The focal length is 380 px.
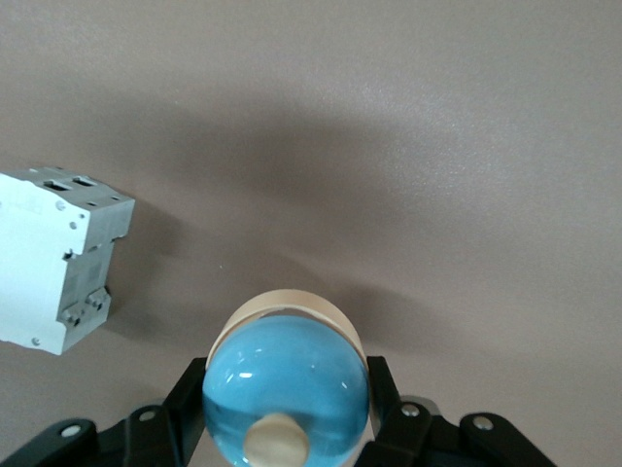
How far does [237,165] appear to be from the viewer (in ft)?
0.586

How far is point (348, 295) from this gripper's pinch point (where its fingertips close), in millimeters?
48

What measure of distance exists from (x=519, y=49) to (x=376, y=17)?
6.2 cm

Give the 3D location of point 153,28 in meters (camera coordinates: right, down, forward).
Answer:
(-0.072, -0.093, 0.167)

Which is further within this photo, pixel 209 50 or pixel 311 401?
pixel 209 50

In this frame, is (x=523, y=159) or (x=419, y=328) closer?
(x=523, y=159)

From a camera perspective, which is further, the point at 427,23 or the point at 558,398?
the point at 558,398

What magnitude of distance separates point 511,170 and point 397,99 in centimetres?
6.1

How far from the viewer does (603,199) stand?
0.553 feet

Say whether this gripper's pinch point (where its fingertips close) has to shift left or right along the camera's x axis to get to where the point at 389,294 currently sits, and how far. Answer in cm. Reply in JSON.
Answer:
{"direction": "right", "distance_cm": 4.9}

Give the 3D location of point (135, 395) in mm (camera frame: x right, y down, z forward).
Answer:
(-102, 92, 214)

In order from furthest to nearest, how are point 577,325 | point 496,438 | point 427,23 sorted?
point 577,325 > point 427,23 > point 496,438

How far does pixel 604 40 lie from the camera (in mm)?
154

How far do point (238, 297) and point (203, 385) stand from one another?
0.070 m

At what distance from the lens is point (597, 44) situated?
0.155m

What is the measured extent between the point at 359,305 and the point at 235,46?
0.443 feet

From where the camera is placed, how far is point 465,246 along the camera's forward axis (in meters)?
0.179

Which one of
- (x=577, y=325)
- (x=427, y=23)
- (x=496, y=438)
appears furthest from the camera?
(x=577, y=325)

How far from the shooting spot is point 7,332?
0.556 feet

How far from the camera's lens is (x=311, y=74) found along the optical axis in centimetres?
16.7

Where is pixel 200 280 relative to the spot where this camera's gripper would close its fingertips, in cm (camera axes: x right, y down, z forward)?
(-4.7, -3.6, 3.0)

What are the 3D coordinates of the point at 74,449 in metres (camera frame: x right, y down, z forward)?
(-0.062, 0.055, 0.097)

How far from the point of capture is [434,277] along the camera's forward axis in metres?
0.183

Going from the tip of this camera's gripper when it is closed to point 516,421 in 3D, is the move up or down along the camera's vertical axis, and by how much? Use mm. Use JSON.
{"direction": "down", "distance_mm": 40}

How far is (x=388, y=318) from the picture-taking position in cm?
19.0

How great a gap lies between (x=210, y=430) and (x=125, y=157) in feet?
0.429

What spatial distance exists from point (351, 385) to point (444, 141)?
11.3 cm
